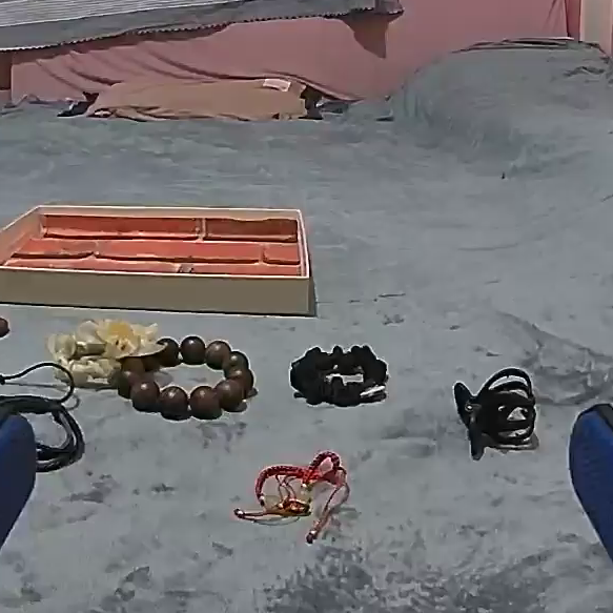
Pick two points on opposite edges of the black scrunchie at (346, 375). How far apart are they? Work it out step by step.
True size ≈ 6.7 cm
Edge pixels: (290, 379), (387, 374)
Apparent size = √((387 − 290)² + (379 − 374)²) = 97 px
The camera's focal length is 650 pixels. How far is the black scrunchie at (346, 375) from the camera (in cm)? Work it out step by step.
Depth = focal length × true size ÷ apparent size = 650 × 6.7 ÷ 97 = 44.9 cm
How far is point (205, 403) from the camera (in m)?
0.40
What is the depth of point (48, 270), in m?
0.55
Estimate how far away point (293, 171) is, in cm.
117.6
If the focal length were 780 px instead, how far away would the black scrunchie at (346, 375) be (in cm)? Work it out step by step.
Depth = focal length × true size ÷ apparent size = 780 × 6.7 ÷ 97 = 53.9 cm
